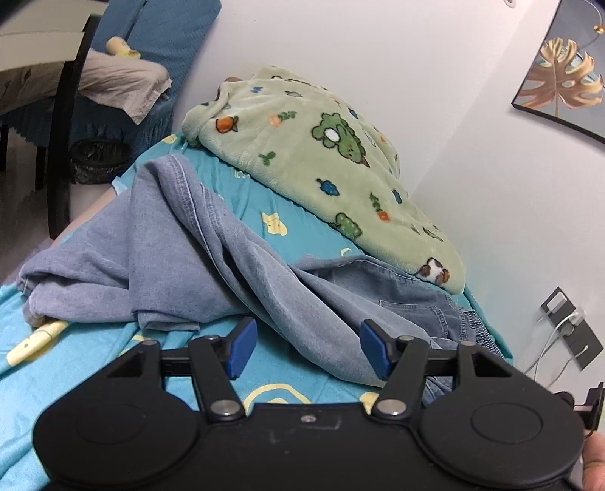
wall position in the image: x=416, y=68
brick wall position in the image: Not in this picture.
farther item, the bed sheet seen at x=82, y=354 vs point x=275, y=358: Point x=275, y=358.
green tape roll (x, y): Not visible.
